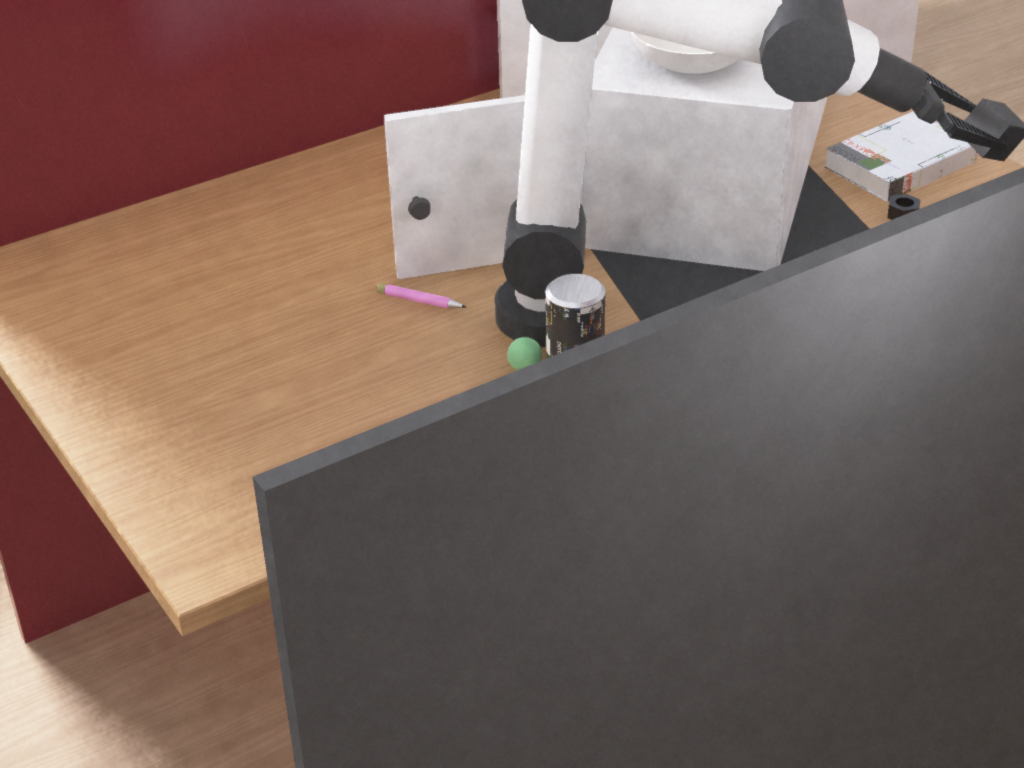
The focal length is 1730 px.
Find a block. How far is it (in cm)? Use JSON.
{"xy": [997, 127], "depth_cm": 185.8}
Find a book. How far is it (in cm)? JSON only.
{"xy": [898, 156], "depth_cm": 230.8}
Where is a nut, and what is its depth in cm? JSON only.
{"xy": [902, 205], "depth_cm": 224.8}
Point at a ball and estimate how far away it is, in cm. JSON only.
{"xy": [524, 353], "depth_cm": 196.0}
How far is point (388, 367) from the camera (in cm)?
200.0
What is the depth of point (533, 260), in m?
1.963
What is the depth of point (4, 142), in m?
2.165
